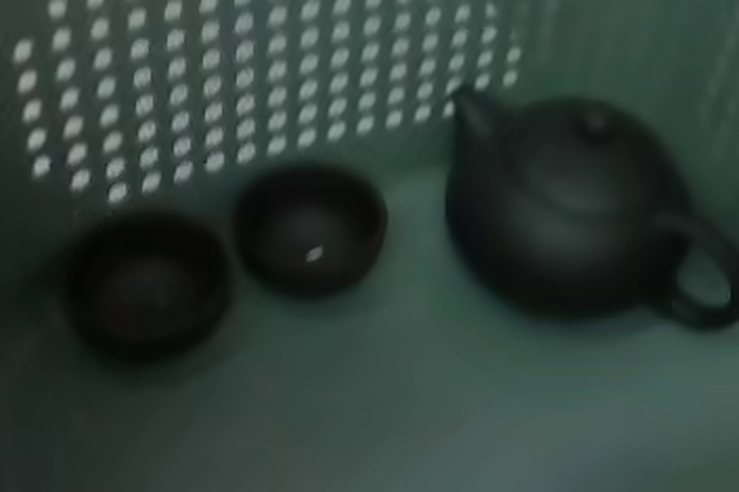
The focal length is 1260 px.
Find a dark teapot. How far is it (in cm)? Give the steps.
Location: (568, 208)
Edge pixels: (446, 196), (703, 218)
Size in the image = sqrt((703 - 446)**2 + (218 - 196)**2) = 258 px
True size ~ 8.3 cm
Distance from the camera = focal length * true size / size in the image = 1260 * 8.3 / 258 = 40.5 cm
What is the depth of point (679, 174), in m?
0.417
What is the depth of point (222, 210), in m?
0.403
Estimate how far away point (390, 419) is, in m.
0.371
